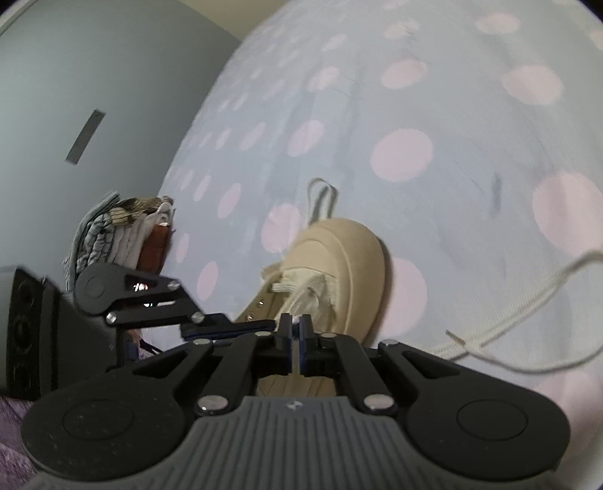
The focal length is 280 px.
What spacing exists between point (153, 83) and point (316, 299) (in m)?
2.308

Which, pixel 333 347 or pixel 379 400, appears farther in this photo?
pixel 333 347

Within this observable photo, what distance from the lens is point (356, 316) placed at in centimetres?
21.9

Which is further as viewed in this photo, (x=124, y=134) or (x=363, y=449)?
(x=124, y=134)

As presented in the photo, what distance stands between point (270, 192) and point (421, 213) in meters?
0.249

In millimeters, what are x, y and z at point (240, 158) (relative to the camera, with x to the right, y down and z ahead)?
(-119, -199, 555)

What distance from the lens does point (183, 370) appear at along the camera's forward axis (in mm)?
71

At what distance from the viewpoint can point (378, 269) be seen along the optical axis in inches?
9.10

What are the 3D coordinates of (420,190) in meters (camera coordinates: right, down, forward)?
(0.118, -0.061, 0.247)

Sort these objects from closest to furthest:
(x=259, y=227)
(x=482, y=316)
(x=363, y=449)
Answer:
1. (x=363, y=449)
2. (x=482, y=316)
3. (x=259, y=227)

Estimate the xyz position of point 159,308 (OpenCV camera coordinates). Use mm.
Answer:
(-91, 36, 169)

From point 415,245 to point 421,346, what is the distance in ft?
0.290

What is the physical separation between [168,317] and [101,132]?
2.041 m

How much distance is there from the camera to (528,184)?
0.169m

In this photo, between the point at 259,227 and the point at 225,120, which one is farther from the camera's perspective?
the point at 225,120

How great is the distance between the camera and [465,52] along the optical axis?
24.6 cm

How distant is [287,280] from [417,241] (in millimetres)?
120

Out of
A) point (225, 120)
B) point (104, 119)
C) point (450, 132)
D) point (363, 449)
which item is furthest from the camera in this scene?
point (104, 119)

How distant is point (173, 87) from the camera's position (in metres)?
1.800

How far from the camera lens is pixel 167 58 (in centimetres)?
173.4

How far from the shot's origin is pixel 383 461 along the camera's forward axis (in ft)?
0.118

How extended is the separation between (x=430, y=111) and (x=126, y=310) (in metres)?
0.352

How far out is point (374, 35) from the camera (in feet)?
1.306
